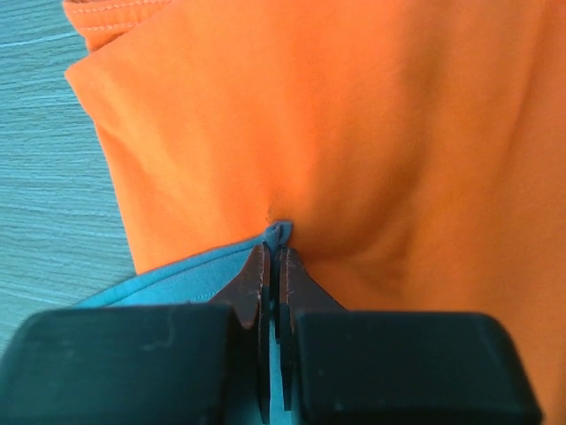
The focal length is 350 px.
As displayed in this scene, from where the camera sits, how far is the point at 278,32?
5.45 inches

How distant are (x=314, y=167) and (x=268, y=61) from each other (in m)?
0.048

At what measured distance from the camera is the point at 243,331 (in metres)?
0.044

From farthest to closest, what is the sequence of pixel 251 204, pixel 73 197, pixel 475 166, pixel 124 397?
pixel 73 197, pixel 251 204, pixel 475 166, pixel 124 397

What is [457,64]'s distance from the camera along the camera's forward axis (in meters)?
0.122

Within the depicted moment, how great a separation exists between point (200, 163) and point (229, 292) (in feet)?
0.284

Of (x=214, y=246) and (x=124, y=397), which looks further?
(x=214, y=246)

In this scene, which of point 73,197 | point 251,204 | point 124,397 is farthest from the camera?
point 73,197

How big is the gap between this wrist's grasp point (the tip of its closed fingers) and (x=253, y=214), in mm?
22

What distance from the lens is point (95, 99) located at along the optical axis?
167 millimetres

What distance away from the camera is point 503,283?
12.6 centimetres

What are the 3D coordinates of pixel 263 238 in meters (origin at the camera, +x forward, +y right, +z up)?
(0.154, -0.009, -0.012)

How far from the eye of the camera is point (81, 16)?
0.526 ft

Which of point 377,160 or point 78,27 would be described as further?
point 78,27

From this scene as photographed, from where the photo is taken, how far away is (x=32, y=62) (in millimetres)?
218

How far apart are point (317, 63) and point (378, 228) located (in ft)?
0.231

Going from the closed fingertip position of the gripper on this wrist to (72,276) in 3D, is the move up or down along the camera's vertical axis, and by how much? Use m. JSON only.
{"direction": "down", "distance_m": 0.023}

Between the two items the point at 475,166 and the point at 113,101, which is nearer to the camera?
the point at 475,166

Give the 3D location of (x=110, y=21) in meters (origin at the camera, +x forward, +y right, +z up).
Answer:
(0.160, -0.082, 0.089)

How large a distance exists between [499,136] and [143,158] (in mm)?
154

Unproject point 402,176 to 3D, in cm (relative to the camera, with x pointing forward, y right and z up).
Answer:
(13.3, 4.6, 1.4)

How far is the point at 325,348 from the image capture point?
32 mm

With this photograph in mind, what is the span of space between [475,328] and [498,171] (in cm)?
11.1

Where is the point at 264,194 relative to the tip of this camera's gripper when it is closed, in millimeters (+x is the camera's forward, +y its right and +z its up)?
(4, -6, 26)

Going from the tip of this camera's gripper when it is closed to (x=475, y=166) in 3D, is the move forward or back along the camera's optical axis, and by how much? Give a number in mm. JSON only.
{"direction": "back", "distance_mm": 24}

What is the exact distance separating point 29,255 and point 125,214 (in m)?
0.105

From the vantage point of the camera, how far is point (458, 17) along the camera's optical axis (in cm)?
11.9
